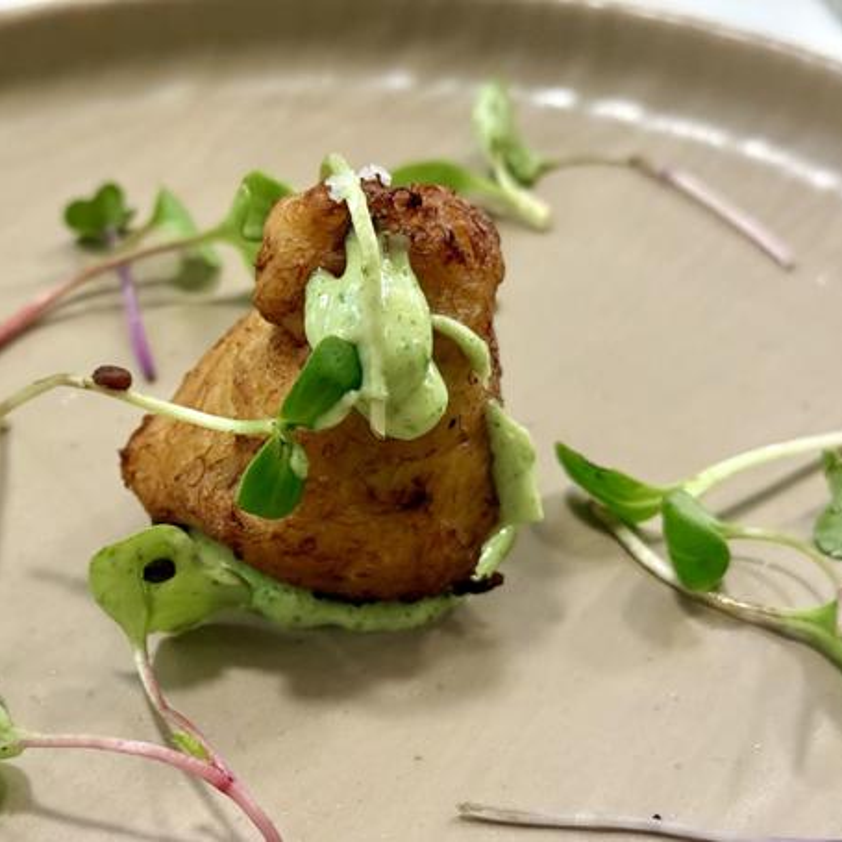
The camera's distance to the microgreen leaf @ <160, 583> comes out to 211 millimeters.
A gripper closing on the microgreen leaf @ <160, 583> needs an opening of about 13 millimeters.
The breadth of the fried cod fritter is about 42 millimeters.
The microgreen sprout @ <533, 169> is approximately 11 millimeters in width.
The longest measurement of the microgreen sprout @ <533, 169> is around 57 millimeters.
